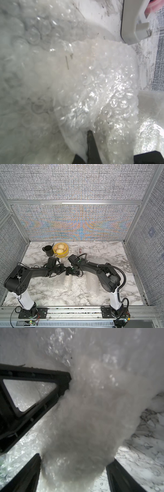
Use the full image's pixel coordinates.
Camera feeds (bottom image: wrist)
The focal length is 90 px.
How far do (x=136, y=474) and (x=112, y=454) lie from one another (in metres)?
0.05

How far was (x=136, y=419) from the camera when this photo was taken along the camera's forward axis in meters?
0.10

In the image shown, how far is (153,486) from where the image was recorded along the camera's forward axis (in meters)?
0.11

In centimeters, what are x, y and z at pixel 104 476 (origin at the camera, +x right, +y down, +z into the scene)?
(3.0, 8.7, 13.4)

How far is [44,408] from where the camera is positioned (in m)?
0.08

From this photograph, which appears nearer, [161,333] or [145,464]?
[161,333]

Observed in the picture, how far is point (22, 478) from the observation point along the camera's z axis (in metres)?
0.06

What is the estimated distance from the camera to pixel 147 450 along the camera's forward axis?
0.10m

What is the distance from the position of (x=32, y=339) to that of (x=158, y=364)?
0.15 m

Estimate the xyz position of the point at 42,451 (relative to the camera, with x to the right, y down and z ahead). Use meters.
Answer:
(-0.044, 0.043, 0.099)

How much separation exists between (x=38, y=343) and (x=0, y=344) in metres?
0.09

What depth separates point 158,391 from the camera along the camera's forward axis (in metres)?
0.09

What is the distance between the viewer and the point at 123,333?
0.09 meters

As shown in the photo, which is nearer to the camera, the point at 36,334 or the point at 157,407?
the point at 157,407

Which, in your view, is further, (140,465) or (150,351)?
(140,465)

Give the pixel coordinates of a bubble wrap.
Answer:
[87,413]

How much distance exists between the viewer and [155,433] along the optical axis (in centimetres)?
9.8
